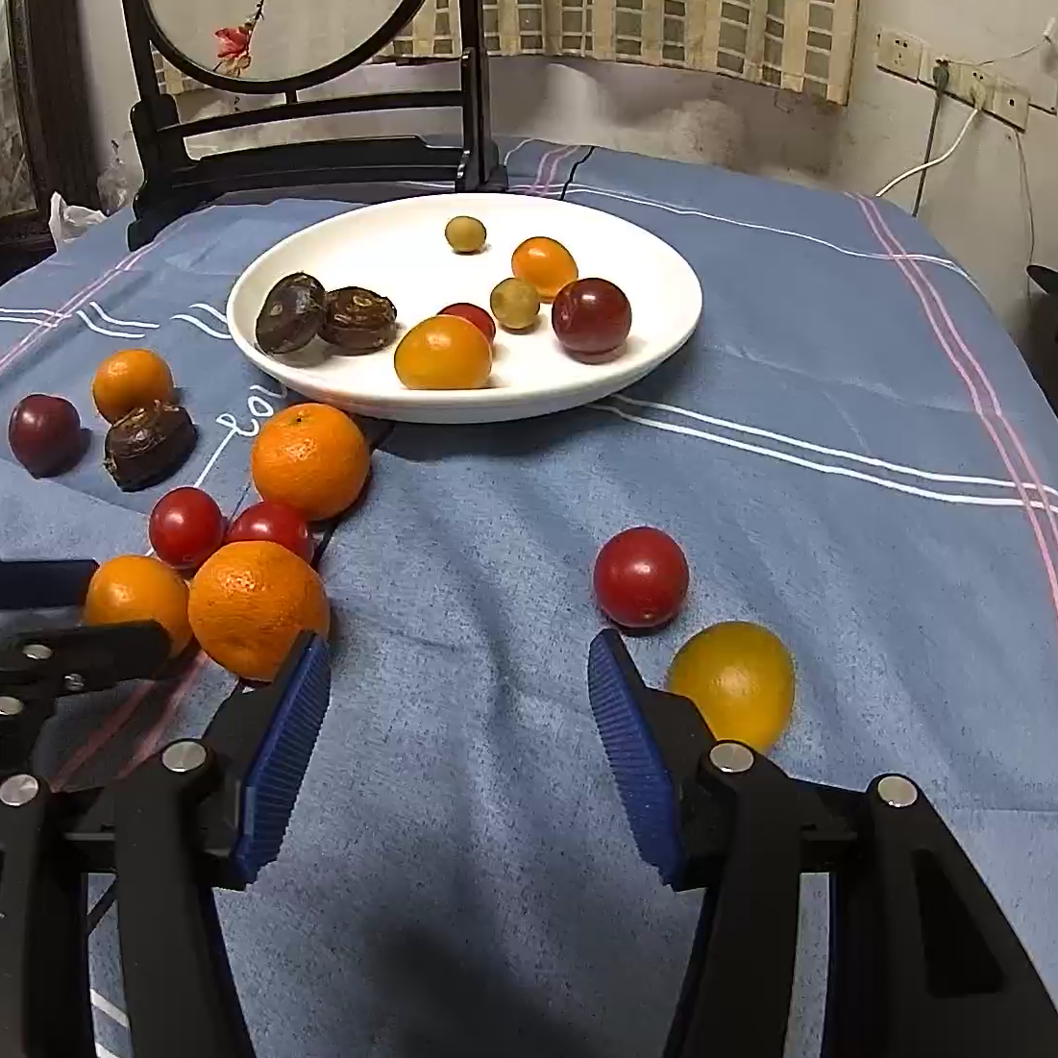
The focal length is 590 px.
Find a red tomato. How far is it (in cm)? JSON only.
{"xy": [638, 578], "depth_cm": 17.0}
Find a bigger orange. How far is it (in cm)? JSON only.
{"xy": [257, 607], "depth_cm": 15.4}
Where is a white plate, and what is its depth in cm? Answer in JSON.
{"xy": [380, 251], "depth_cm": 37.6}
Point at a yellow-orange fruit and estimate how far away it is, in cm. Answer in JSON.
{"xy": [731, 685], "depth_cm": 13.4}
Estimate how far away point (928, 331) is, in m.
0.30
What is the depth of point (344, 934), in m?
0.12
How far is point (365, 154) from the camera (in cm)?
45.2
